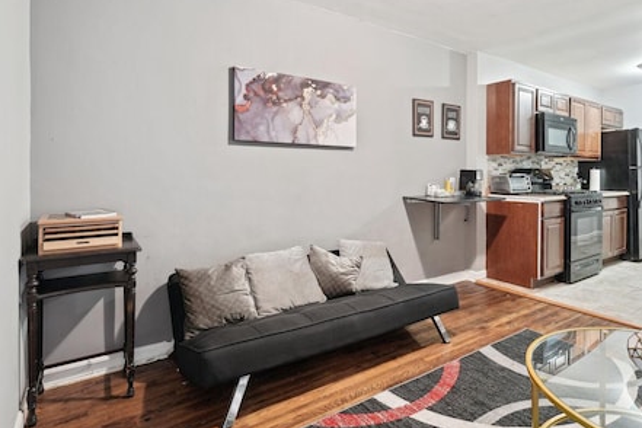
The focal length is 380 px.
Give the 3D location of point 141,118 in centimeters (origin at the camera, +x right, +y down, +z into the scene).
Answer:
(-107, -60, 249)

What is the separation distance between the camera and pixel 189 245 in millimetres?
2689

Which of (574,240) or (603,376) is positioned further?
(574,240)

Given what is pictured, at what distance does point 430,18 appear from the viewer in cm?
315

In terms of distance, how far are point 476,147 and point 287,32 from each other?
2.32 m

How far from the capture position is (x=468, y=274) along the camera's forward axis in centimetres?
408

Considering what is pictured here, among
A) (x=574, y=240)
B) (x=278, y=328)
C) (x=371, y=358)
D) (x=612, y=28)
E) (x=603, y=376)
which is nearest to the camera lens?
(x=603, y=376)

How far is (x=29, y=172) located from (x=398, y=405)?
89.6 inches

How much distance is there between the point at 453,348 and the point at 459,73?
284cm

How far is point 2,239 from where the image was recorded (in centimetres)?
165

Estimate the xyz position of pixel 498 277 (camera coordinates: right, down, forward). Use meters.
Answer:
(1.96, 0.68, 4.03)

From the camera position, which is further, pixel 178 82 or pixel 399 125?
pixel 399 125

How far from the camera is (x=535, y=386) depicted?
1366 mm

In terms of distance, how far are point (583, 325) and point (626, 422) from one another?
1.67 m

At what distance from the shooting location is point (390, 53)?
11.2 feet

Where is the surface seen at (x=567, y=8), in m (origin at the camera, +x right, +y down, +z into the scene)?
(2.02, -1.69, 2.79)

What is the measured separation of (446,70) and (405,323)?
2.68 m

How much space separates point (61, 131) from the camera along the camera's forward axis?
7.61 feet

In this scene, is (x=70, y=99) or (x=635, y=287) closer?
(x=70, y=99)

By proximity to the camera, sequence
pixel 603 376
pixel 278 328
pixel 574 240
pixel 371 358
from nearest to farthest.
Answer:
pixel 603 376 < pixel 278 328 < pixel 371 358 < pixel 574 240

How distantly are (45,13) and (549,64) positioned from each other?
16.0 feet

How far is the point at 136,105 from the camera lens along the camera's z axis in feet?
8.10

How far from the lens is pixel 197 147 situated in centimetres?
266
